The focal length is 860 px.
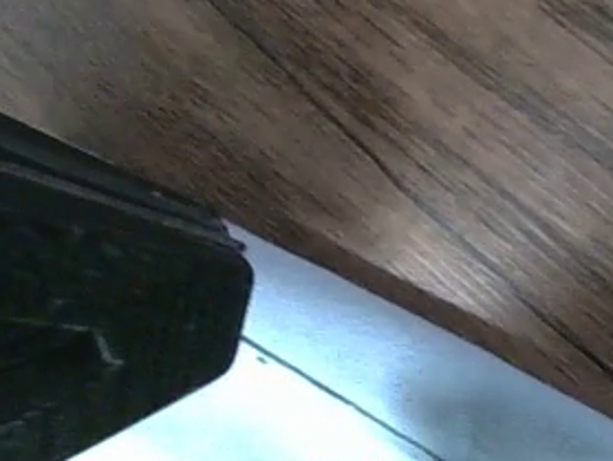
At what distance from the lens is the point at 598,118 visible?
3.55 inches

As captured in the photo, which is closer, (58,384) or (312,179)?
(58,384)

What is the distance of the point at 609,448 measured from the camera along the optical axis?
96 mm

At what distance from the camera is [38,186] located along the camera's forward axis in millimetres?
73

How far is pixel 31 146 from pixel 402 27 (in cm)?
4.4

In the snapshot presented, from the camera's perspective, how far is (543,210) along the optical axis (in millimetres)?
95

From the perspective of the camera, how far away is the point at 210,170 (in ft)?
0.383

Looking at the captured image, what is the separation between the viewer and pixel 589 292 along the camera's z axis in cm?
9.5

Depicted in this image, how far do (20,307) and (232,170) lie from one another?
0.047m

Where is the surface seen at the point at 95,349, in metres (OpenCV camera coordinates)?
(-0.020, 0.011, 0.084)

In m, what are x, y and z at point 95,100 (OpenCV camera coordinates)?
(-0.030, -0.019, 0.124)

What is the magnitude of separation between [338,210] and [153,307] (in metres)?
0.034

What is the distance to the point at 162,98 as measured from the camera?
118 mm

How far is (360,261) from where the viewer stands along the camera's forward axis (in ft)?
0.355

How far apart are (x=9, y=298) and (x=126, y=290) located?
11 millimetres

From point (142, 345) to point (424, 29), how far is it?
47mm

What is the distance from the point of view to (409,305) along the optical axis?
106 millimetres

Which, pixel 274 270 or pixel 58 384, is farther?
pixel 274 270

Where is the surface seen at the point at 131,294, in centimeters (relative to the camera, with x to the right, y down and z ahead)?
(-1.6, 0.6, 7.9)
